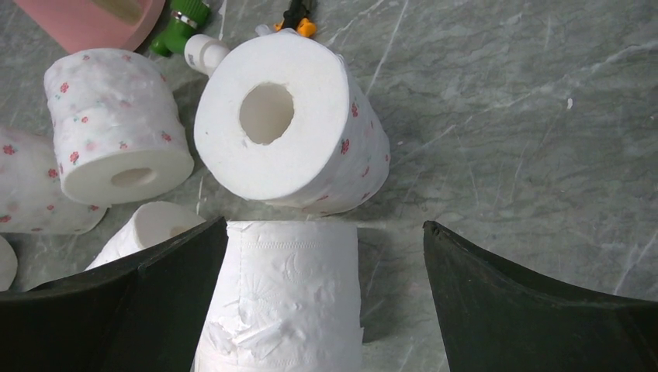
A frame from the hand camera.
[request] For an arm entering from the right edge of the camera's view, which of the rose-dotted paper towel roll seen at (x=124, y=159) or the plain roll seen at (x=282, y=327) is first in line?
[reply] The plain roll.
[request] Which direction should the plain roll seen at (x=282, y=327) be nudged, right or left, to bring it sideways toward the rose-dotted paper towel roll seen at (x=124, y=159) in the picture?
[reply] Left.
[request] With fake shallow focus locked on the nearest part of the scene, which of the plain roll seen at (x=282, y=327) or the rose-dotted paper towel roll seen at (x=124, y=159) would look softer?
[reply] The rose-dotted paper towel roll.
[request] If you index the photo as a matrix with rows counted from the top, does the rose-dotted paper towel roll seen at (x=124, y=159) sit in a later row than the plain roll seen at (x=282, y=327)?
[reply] No.
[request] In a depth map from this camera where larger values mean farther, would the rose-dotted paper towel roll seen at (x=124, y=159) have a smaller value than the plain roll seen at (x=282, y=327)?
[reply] No.
